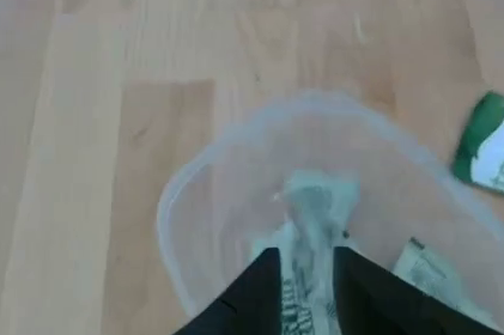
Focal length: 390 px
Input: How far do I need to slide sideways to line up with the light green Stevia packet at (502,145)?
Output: right: 10 centimeters
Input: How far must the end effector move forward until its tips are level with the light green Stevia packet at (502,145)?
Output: 8 centimeters
